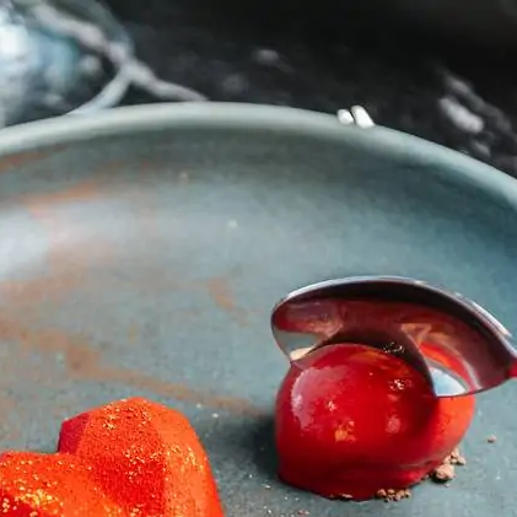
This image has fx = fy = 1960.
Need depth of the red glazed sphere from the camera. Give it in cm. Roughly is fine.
53

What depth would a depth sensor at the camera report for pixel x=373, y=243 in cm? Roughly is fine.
61

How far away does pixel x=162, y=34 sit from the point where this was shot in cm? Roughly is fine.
76

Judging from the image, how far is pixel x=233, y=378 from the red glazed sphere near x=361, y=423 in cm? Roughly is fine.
6

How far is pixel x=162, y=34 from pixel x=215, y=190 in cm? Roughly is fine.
16

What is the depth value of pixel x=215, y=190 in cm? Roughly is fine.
62

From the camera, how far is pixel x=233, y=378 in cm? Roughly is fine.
58

